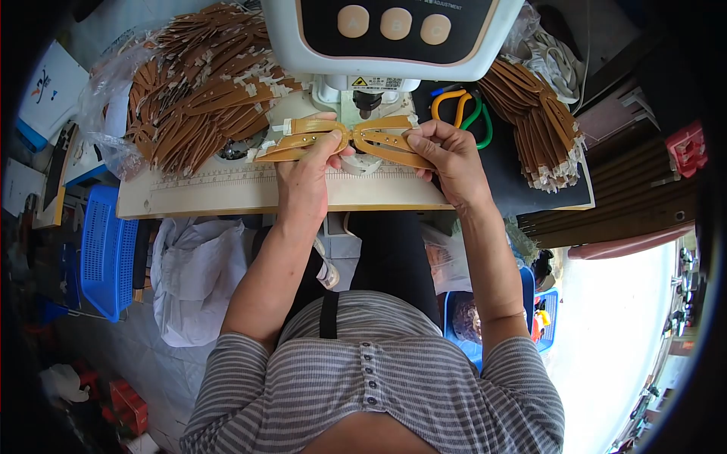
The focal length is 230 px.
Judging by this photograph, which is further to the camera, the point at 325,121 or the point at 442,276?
the point at 442,276

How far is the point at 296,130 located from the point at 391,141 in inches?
4.17

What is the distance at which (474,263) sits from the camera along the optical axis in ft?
0.945

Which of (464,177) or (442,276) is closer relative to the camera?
(464,177)

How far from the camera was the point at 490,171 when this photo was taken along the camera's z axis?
0.310 m

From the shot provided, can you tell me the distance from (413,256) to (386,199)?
23.8 centimetres

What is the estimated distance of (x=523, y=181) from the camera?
0.974 ft

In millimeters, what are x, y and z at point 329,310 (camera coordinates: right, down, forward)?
(-47, 141, 351)

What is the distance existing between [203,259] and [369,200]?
37.3 cm

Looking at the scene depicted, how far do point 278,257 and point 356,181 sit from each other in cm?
13.3

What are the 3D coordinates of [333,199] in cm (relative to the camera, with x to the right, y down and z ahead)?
(-3.2, -2.9, 28.7)

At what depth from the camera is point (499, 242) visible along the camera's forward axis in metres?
0.250

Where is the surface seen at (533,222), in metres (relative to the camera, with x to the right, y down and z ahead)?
(0.804, 0.001, 0.850)

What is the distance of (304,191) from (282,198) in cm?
2.7

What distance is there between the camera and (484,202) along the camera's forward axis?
0.231 meters

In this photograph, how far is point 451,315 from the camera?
2.968ft

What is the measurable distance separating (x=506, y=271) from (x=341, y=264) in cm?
81.7

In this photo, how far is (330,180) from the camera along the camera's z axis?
0.956 feet

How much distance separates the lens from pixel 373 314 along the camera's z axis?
1.124 ft

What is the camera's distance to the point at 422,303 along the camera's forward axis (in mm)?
457
